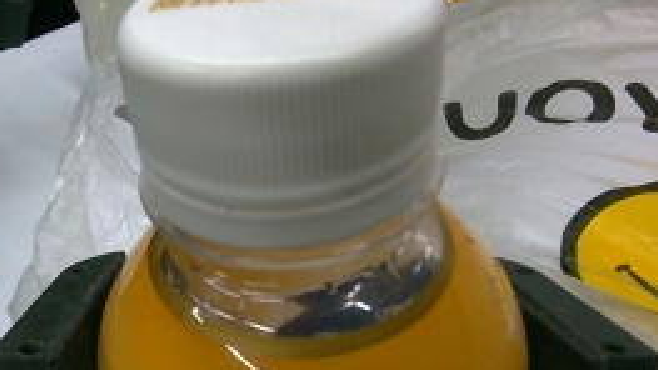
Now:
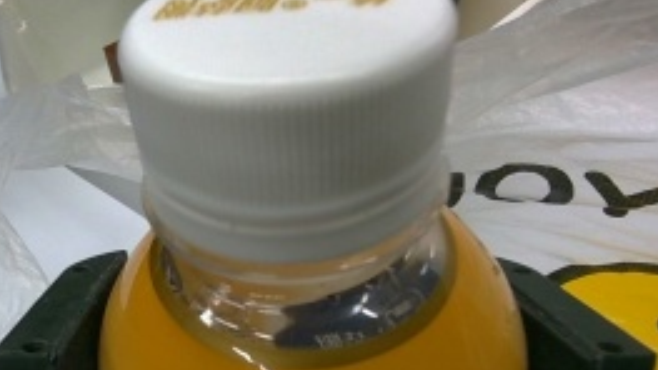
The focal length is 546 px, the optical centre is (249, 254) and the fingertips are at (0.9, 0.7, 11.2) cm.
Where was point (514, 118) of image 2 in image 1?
[562, 34]
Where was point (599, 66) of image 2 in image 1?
out of view
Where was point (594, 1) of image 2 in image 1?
out of view
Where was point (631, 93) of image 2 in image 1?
out of view
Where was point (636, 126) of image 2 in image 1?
out of view
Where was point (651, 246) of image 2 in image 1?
out of view
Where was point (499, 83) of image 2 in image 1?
[552, 0]
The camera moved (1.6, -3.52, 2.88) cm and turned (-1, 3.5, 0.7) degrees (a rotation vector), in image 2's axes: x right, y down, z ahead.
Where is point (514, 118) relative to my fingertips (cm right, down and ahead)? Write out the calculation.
Match in image 1: (562, 34)
Lens distortion: small
Corrected for the turn = (562, 34) rotated by (1, -3.5, -0.7) degrees = (518, 27)
Shift in y = 27 - 118 = -91 px
Pixels from centre = 27 - 254 = -227 px
Depth = (focal length * move down - pixels from centre * move ahead) / shift = (546 * (-3.52) - (-227) * 2.88) / (-91) = (-1921.92 - (-653.76)) / (-91) = -1268.16 / (-91) = 13.9 cm
Right of the camera = (x - centre x) * depth / focal length = (514 - 249) * 13.9 / 546 = 6.7 cm
Down from the camera = (y - centre y) * depth / focal length = (118 - 254) * 13.9 / 546 = -3.5 cm
From the fingertips = (right, down, depth) - fingertips = (6.7, -3.5, 13.9) - (0.9, 0.7, 11.2) = (5.8, -4.2, 2.7) cm
Between the fingers? no
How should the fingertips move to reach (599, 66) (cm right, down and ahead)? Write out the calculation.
Match in image 1: out of view, so can't triangulate
Depth ~ 12.2 cm
Right of the camera = (x - centre x) * depth / focal length = (599 - 249) * 12.2 / 546 = 7.8 cm
Down from the camera = (y - centre y) * depth / focal length = (66 - 254) * 12.2 / 546 = -4.2 cm
From the fingertips = (right, down, depth) - fingertips = (7.8, -4.2, 12.2) - (0.9, 0.7, 11.2) = (6.9, -4.9, 1.0) cm
Between the fingers? no
